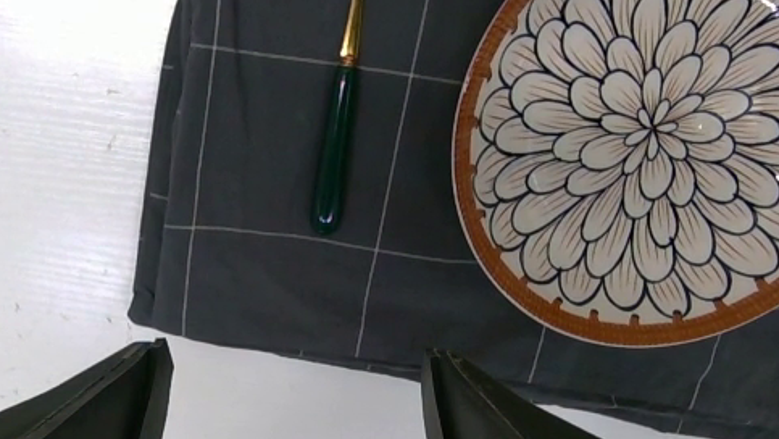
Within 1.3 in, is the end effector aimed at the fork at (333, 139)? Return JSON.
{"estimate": false}

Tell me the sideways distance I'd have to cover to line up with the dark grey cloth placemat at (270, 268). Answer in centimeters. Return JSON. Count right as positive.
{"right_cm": -2.0}

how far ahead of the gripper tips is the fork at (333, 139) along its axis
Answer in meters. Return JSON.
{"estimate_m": 0.170}

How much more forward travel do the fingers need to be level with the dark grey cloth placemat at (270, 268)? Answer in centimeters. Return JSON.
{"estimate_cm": 14.0}

